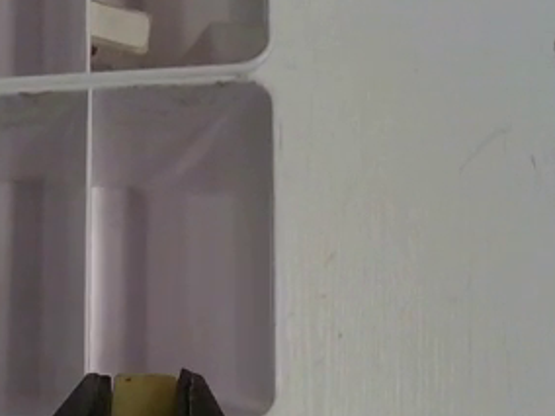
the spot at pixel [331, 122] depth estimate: 0.381 m
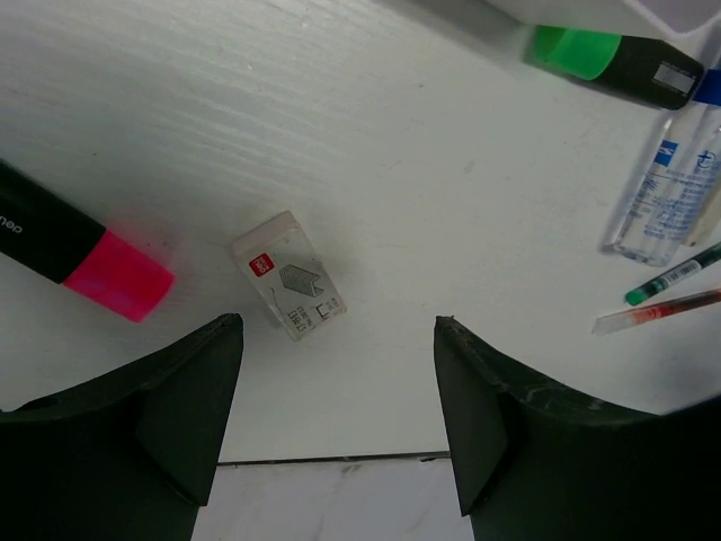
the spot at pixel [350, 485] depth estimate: 0.315 m
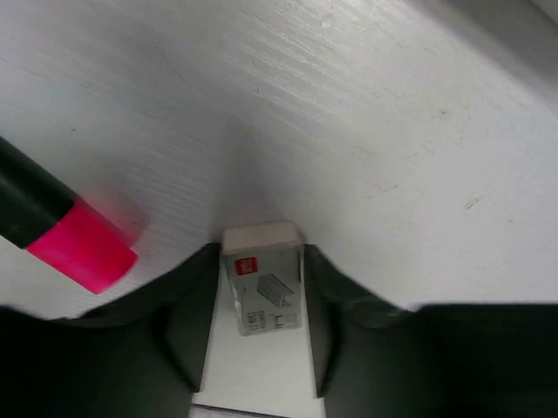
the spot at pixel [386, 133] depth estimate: 0.126 m
